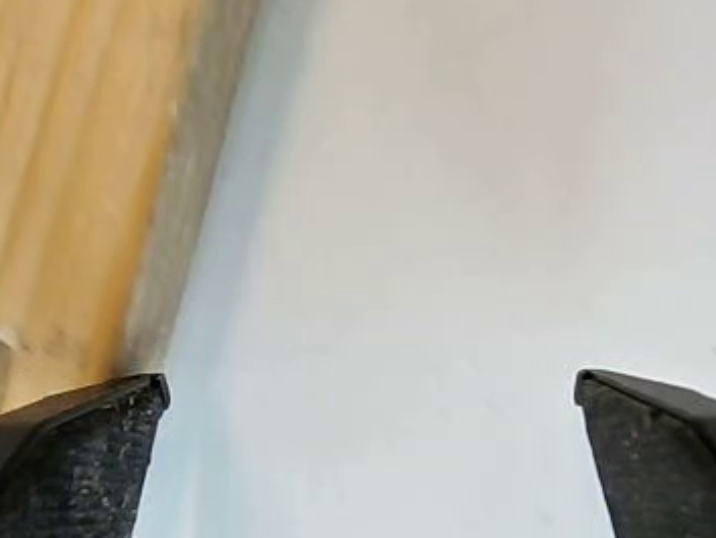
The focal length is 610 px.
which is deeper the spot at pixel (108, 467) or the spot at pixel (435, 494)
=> spot at pixel (435, 494)
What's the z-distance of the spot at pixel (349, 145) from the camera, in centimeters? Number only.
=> 11.7
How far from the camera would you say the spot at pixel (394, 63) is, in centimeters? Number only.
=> 11.8
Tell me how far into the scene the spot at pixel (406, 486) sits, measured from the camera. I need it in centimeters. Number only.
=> 11.0
